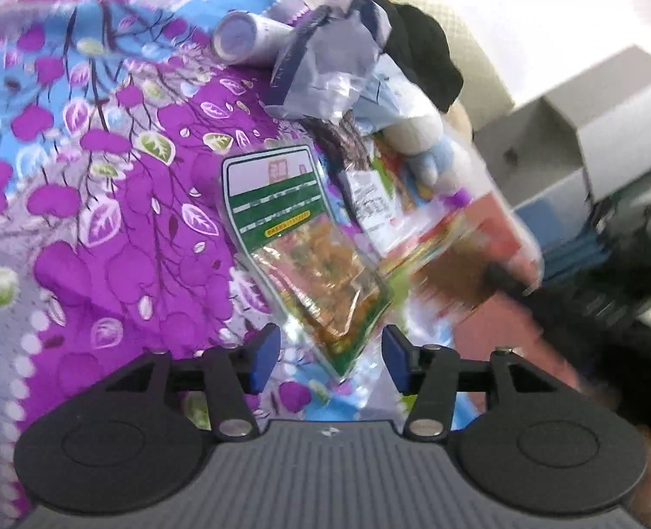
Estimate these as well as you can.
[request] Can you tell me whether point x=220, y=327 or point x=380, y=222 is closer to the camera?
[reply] Point x=220, y=327, I think.
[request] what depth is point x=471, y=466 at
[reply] 45 mm.
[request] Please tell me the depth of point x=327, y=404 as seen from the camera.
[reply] Approximately 162 mm.
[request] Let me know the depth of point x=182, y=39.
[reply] 209 mm, roughly.
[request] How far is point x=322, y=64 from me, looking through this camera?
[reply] About 220 mm from the camera.
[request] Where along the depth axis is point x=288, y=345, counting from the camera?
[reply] It's about 162 mm away.
